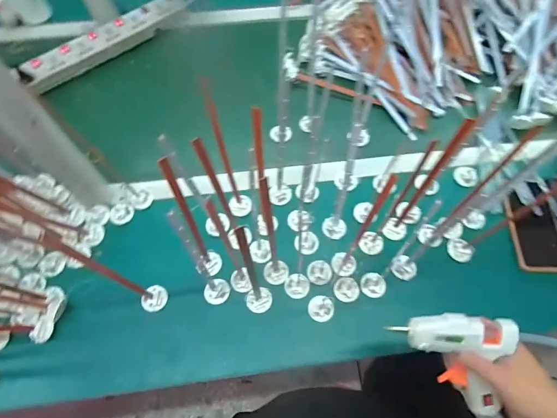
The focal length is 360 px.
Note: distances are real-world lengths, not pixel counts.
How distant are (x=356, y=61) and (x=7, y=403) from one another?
0.81 meters

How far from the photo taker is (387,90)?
0.70 metres

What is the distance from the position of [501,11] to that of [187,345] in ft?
2.85

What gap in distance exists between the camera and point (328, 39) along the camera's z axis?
2.367 ft

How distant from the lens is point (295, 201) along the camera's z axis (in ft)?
2.08

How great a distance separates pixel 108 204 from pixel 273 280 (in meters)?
0.31

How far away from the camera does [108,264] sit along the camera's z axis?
594mm

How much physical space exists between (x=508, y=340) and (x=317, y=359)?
0.27 metres

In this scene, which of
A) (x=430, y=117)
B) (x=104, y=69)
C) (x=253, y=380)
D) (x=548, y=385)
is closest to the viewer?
(x=548, y=385)

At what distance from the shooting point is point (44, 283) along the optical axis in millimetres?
571

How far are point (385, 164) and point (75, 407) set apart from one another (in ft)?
3.84

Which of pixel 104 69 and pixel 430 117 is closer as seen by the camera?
pixel 430 117

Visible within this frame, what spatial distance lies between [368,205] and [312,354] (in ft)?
0.87

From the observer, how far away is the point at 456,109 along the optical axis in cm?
67.9

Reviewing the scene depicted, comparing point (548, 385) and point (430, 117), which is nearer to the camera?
point (548, 385)

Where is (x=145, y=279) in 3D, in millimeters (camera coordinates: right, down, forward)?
(-215, 115, 592)

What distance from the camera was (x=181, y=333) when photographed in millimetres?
564

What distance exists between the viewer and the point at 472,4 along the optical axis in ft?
2.41

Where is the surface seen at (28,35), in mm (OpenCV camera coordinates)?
(-556, -385, 820)

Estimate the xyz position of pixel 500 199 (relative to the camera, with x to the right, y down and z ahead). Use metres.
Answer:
(0.389, -0.017, 0.615)

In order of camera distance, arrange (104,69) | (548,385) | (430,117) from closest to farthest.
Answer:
(548,385) < (430,117) < (104,69)

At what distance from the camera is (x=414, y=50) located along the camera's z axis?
27.68 inches

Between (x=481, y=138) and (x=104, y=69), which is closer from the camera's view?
(x=481, y=138)
